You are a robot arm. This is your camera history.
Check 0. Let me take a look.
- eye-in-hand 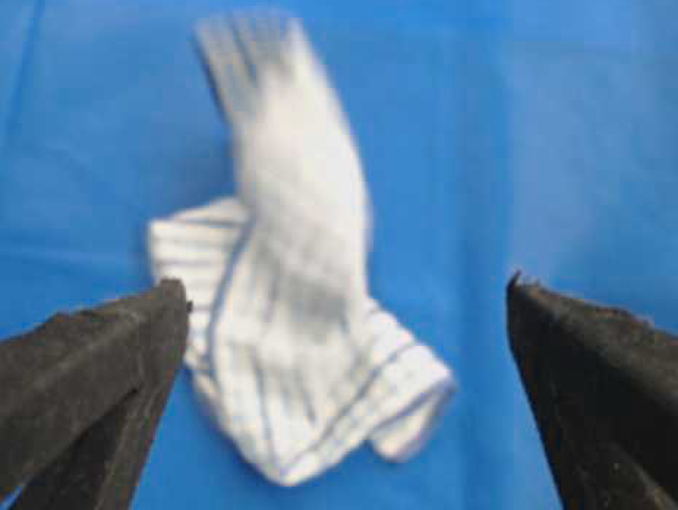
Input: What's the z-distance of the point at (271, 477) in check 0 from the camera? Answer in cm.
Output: 48.5cm
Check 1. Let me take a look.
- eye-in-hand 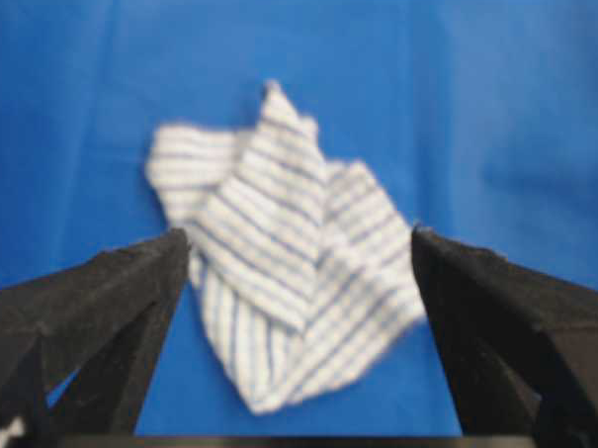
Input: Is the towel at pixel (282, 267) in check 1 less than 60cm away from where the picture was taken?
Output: yes
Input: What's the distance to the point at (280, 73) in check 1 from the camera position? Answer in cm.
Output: 56.3cm
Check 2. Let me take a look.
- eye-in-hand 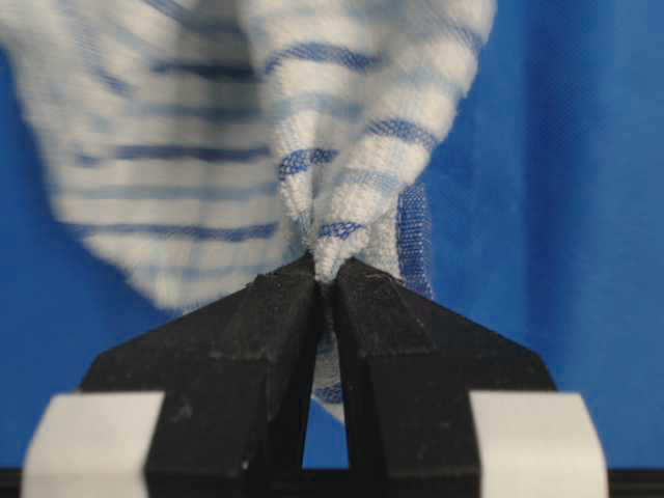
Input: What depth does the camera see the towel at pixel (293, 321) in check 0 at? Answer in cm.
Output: 51.7cm
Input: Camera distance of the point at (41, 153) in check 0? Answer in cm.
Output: 57.1cm
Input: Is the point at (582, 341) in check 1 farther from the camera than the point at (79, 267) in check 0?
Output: no
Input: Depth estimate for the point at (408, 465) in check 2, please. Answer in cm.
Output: 7.5cm
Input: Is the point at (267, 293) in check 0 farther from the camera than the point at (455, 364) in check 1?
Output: yes
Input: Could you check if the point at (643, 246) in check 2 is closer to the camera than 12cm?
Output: no
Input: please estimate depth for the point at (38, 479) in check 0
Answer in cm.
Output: 13.3cm
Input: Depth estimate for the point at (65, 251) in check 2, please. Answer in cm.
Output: 23.5cm
